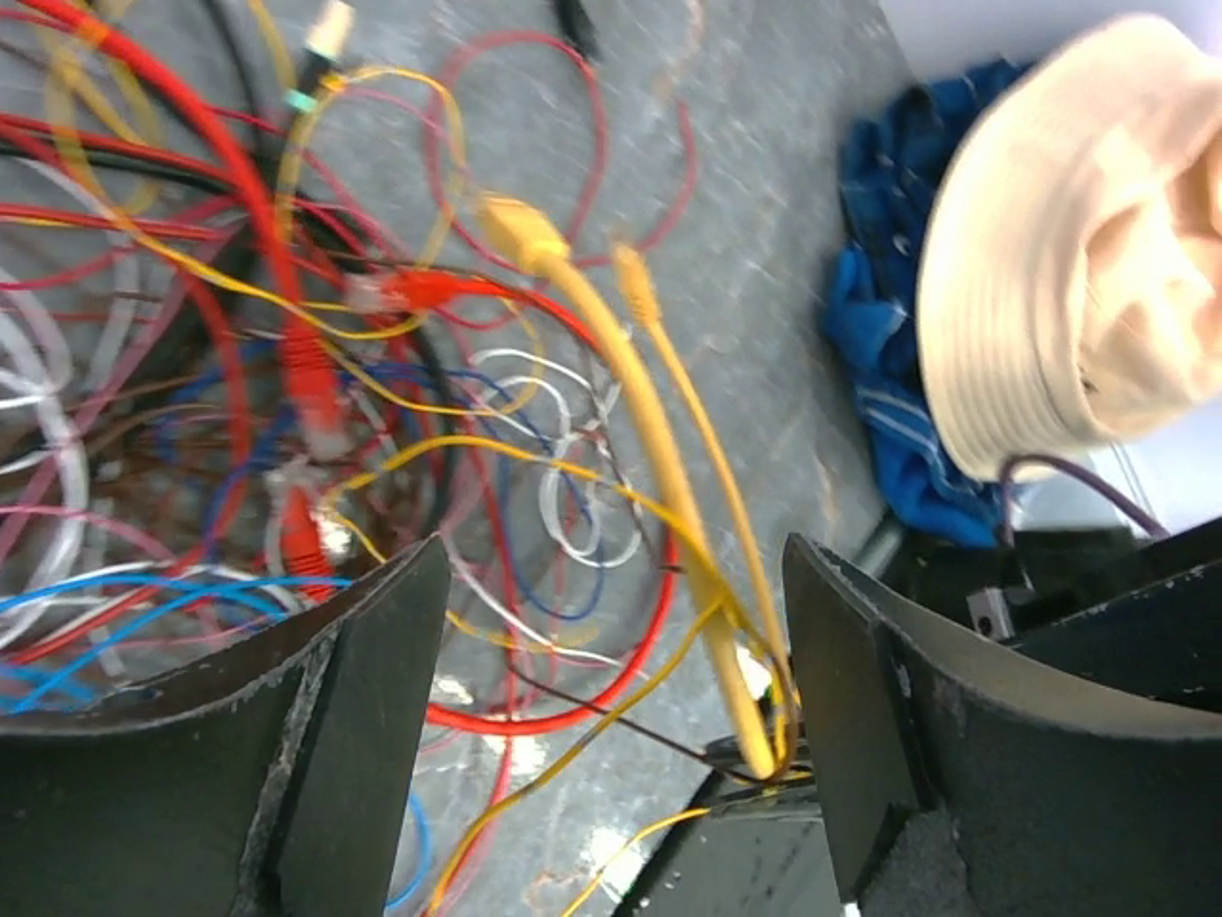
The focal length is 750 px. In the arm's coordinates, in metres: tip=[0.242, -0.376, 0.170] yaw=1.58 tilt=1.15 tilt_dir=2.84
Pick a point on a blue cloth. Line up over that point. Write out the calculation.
Blue cloth: pixel (898, 153)
Spot straight below the gripper: (377, 573)
Error right in the image ~ 0.283 m
Error up in the image ~ 0.250 m
Image right, in the arm's axes = (cos(yaw), sin(yaw)) = (cos(1.58), sin(1.58)) = (-0.009, 1.000)
Image up, in the arm's axes = (-sin(yaw), cos(yaw)) = (-1.000, -0.009)
Move = error right * image right + error up * image up = 0.283 * (-0.009, 1.000) + 0.250 * (-1.000, -0.009) = (-0.253, 0.281) m
Goal = tip + move = (0.242, -0.376) + (-0.253, 0.281) = (-0.011, -0.095) m
Length of the move = sqrt((-0.253)**2 + 0.281**2) = 0.378 m
Already lined up (within 0.02 m)? 0.378 >= 0.02, so no
